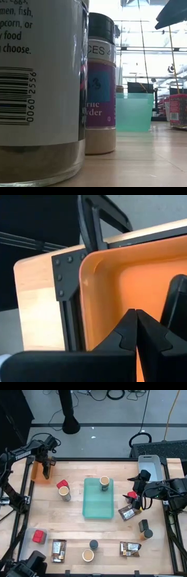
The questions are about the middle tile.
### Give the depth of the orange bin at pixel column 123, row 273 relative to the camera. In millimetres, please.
192

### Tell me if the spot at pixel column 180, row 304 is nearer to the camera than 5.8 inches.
Yep

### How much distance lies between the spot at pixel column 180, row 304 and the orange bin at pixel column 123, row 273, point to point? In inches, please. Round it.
4

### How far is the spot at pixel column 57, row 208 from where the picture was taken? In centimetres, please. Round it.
97

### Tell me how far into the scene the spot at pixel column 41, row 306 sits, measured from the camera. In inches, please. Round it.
11

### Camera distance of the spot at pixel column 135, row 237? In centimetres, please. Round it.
17

